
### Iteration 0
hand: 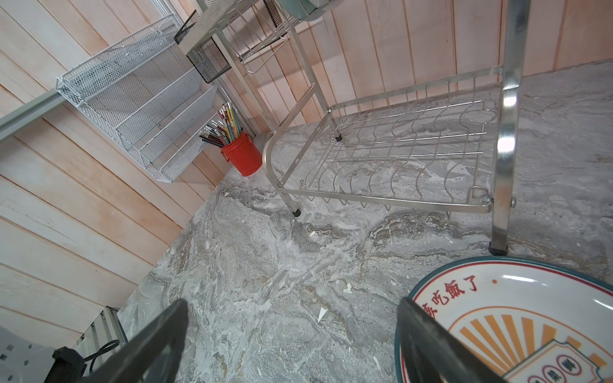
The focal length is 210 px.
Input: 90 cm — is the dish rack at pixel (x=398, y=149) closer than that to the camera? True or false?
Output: true

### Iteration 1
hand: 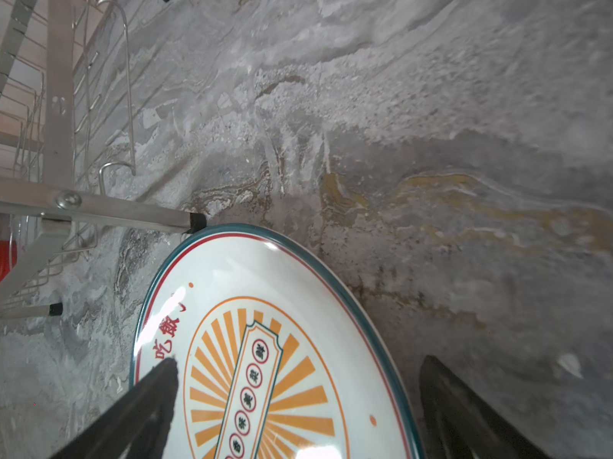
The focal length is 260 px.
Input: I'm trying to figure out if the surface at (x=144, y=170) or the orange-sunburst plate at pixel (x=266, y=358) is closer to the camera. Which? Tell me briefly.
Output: Going with the orange-sunburst plate at pixel (x=266, y=358).

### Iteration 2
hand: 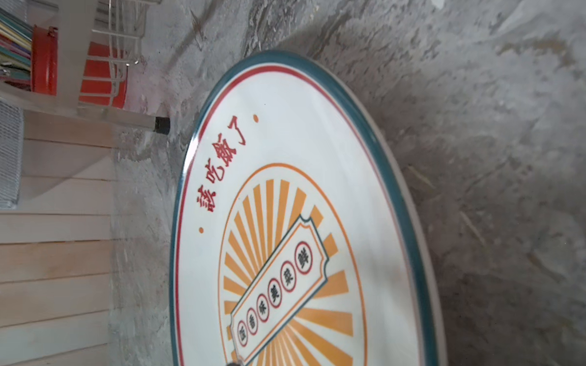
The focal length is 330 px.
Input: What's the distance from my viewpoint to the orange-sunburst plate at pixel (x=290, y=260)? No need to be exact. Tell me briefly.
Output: Maybe 14 cm.
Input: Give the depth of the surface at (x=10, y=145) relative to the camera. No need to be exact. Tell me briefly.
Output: Around 58 cm.
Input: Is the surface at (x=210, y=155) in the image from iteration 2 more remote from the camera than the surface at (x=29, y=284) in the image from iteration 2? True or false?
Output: false
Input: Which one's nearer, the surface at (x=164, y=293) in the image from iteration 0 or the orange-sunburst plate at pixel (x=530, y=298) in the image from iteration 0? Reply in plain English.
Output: The orange-sunburst plate at pixel (x=530, y=298) in the image from iteration 0, I think.
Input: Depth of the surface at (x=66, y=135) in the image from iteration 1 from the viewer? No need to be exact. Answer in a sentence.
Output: The camera is 14 cm from the surface at (x=66, y=135) in the image from iteration 1.
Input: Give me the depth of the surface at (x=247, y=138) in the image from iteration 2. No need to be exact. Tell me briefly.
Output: Roughly 16 cm from the viewpoint.
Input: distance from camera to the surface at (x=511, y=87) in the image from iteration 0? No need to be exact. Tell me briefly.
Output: About 19 cm from the camera.
